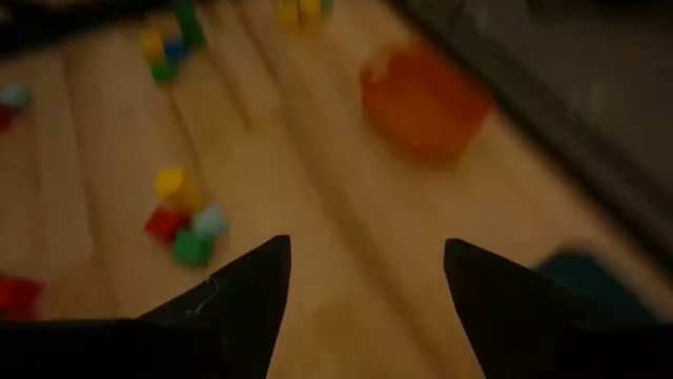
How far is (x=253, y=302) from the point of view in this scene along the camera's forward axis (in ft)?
0.242

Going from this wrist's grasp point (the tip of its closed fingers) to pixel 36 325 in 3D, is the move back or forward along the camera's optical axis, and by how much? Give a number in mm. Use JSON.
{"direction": "back", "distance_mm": 74}

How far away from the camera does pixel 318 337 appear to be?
1.079 feet

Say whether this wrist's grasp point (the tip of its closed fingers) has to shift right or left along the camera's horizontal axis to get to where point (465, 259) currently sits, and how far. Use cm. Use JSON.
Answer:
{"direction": "right", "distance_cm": 2.3}

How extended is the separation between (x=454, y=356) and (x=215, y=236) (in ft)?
0.895

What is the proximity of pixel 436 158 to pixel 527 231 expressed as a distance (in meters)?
0.127

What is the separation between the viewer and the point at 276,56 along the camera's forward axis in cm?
51.8

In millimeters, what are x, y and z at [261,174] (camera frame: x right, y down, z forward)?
(-97, -23, 419)

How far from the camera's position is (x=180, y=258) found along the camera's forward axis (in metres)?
0.356

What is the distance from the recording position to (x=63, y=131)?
461 mm

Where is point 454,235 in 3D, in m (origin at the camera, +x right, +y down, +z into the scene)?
(0.125, 0.047, 0.374)

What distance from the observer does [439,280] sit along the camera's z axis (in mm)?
351

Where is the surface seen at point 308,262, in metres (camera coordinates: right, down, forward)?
(-0.034, 0.074, 0.364)

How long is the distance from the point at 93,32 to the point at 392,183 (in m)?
0.560

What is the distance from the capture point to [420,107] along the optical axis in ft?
1.482

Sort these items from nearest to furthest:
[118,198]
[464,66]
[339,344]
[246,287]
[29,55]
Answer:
[246,287]
[339,344]
[118,198]
[464,66]
[29,55]

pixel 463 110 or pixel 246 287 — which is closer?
pixel 246 287

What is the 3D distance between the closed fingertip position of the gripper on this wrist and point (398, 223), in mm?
279

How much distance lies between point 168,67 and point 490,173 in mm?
467

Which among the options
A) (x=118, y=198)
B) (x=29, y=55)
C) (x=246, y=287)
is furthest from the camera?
(x=29, y=55)

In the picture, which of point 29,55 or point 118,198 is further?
point 29,55

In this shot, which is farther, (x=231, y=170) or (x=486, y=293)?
(x=231, y=170)

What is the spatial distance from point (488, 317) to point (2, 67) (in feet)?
2.449

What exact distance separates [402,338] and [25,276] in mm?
404

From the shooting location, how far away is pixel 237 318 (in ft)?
0.214

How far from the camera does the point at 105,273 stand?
1.198ft

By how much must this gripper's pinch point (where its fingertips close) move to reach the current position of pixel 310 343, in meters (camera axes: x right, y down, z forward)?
(-0.039, 0.126, 0.217)
